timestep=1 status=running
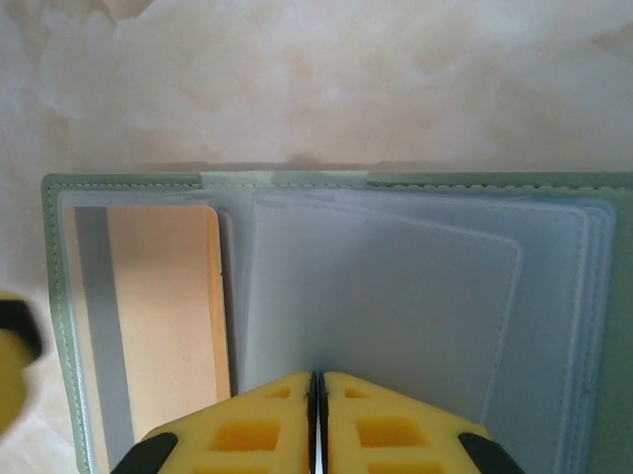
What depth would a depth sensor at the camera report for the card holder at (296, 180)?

9.5 cm.

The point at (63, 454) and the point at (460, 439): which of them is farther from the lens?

My answer is the point at (63, 454).

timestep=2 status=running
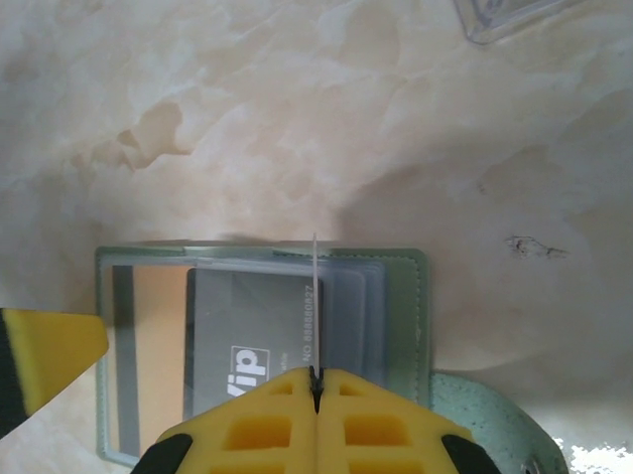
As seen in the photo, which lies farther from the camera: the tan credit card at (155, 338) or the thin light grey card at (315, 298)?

The more distant is the tan credit card.

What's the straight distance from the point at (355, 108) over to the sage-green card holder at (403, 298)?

approx 6.8 cm

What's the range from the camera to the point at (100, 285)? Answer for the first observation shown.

It's about 11.3 cm away.

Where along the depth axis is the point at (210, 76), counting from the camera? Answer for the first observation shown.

Looks like 10.0 cm.

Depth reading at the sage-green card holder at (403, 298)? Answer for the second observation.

The sage-green card holder at (403, 298) sits about 13.2 cm away.

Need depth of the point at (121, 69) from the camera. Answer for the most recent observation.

It's 18.9 cm away.

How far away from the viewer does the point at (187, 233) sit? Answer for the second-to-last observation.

Roughly 9.8 cm.

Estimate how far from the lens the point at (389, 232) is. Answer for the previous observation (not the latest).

I'd say 8.4 cm.

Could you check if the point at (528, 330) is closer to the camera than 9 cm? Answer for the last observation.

No.

